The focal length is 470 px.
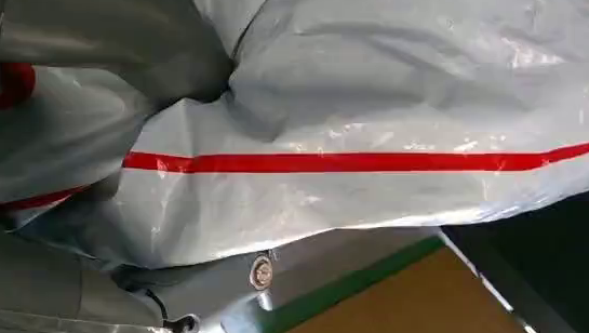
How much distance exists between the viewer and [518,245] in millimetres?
320

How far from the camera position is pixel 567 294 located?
0.295 meters

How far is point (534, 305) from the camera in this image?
306 mm

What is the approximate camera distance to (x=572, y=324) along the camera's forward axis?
11.21 inches

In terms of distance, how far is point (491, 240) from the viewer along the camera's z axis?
1.069ft

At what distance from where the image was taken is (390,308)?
1.417 ft

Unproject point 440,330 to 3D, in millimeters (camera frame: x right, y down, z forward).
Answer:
(121, 138, 412)

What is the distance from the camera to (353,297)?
446 millimetres

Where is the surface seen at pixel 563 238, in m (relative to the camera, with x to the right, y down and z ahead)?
(0.167, 0.045, 0.317)

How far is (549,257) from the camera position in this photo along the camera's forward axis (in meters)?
0.311

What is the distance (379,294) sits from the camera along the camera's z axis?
441mm
